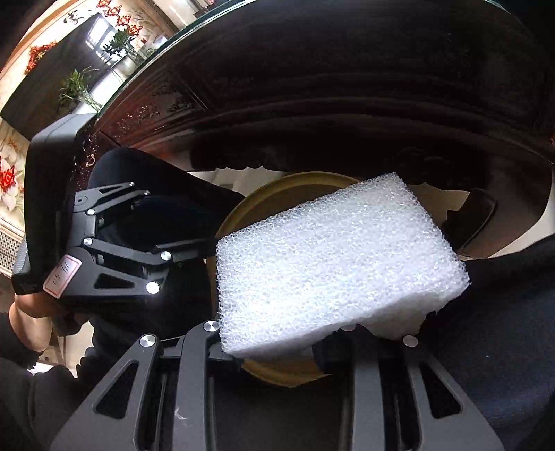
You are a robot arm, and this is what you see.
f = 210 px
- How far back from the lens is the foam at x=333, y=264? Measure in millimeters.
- About 83 millimeters.
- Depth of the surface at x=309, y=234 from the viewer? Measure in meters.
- About 0.10 meters.
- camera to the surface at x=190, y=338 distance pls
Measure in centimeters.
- About 7 centimeters.
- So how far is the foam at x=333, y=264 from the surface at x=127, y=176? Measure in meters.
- About 0.28 meters.
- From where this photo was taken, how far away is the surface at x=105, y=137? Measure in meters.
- About 0.42 meters.
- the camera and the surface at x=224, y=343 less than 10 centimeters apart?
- Yes.
